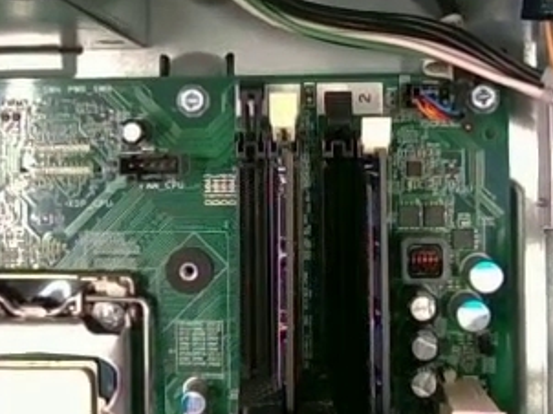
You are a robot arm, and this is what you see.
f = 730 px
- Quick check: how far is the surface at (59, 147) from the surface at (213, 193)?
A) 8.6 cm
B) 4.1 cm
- B
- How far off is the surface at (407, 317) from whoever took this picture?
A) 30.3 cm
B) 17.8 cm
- B
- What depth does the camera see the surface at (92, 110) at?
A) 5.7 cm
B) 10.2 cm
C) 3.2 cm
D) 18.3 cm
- D
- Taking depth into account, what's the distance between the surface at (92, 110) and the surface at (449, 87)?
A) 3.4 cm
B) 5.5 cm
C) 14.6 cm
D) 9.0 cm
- D
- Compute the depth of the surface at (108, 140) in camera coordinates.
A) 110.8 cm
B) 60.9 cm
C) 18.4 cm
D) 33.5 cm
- C
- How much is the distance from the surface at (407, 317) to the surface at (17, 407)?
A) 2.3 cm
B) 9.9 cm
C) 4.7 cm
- B
